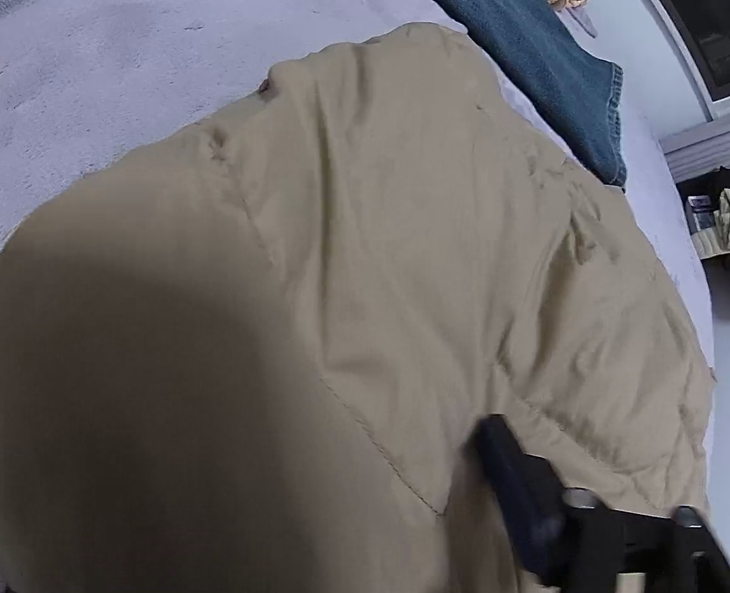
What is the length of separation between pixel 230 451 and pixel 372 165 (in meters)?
0.085

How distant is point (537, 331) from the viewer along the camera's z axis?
0.456 ft

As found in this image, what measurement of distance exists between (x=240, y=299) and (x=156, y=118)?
0.232 feet

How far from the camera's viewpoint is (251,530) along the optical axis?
0.215 feet

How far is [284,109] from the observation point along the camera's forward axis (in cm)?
10.0

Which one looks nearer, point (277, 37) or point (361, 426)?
point (361, 426)

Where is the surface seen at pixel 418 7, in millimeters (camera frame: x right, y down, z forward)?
(35, -200, 217)

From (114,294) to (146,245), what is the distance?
0.012 meters

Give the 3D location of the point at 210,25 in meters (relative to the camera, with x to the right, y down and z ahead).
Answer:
(-0.059, -0.105, 0.117)

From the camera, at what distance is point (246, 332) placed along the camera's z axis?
0.261ft

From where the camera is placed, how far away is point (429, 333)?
4.40 inches

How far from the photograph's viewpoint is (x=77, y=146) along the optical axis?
0.082 meters

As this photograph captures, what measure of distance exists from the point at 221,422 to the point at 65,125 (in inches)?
3.69

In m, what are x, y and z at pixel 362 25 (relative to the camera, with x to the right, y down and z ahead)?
(-0.002, -0.144, 0.174)

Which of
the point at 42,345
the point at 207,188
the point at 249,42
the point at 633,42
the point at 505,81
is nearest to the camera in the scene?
the point at 42,345

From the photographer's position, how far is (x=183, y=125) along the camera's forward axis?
0.106 m

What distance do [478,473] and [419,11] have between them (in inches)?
10.66

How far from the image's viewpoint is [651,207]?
1.896 ft

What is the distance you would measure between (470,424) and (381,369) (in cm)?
3.7

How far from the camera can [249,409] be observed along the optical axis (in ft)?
0.245

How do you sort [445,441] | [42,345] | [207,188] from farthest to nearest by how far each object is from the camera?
[445,441] → [207,188] → [42,345]

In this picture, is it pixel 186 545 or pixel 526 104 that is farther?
pixel 526 104

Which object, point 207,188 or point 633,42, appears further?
point 633,42
